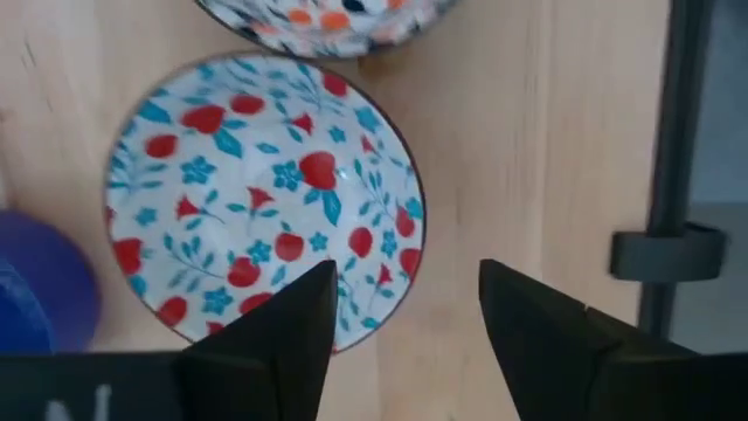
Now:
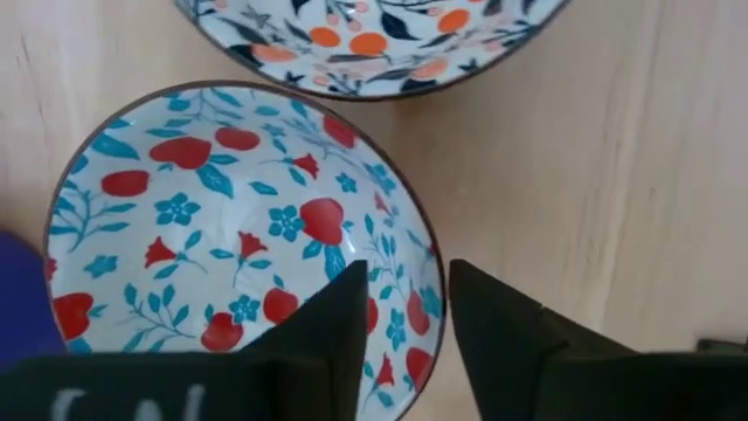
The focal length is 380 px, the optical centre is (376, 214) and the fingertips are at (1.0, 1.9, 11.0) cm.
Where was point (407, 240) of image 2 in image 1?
[391, 165]
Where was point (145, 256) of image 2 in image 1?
[176, 210]
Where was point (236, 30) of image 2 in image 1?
[237, 15]
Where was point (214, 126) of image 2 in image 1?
[230, 94]
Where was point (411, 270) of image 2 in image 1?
[397, 190]
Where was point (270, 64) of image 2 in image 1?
[269, 38]
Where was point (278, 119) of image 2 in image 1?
[284, 82]
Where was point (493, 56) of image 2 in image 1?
[431, 19]
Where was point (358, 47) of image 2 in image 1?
[326, 22]
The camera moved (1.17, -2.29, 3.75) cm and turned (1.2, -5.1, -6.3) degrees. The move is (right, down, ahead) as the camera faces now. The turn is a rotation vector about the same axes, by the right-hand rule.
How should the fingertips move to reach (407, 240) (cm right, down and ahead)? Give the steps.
Match in image 1: (391, 165)
Lens distortion: small
Without the rotation = (391, 165) rotated by (-1.2, 5.1, 6.3) degrees = (430, 177)
Parallax in y = 177 − 240 = -63 px
Pixels from centre = 177 − 214 = -37 px
Depth = (focal length × move down − pixels from centre × move ahead) ÷ parallax = (380 × (-2.29) − (-37) × 3.75) ÷ (-63) = (-870.2 − (-138.75)) ÷ (-63) = -731.45 ÷ (-63) = 11.6 cm
Right of the camera = (x − centre x) × depth ÷ focal length = (407 − 376) × 11.6 ÷ 380 = 0.9 cm
Down from the camera = (y − centre y) × depth ÷ focal length = (240 − 214) × 11.6 ÷ 380 = 0.8 cm
Offset = (right, down, depth) − fingertips = (0.9, 0.8, 11.6) − (1.0, 1.9, 11.0) = (-0.1, -1.1, 0.6) cm
Between the fingers? maybe
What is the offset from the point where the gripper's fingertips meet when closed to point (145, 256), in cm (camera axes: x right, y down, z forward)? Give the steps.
Match in image 1: (176, 210)
Lens distortion: small
Without the rotation = (176, 210) rotated by (-1.2, 5.1, 6.3) degrees = (219, 199)
Parallax in x = 219 − 145 = 74 px
Pixels from centre = 219 − 376 = -157 px
Depth = (focal length × move right − pixels from centre × move ahead) ÷ parallax = (380 × 1.17 − (-157) × 3.75) ÷ 74 = (444.6 − (-588.75)) ÷ 74 = 1033.35 ÷ 74 = 14.0 cm
Right of the camera ≈ -8.7 cm
Down from the camera ≈ 1.6 cm
Offset = (right, down, depth) − fingertips = (-8.7, 1.6, 14.0) − (1.0, 1.9, 11.0) = (-9.7, -0.3, 3.0) cm
Between the fingers? no
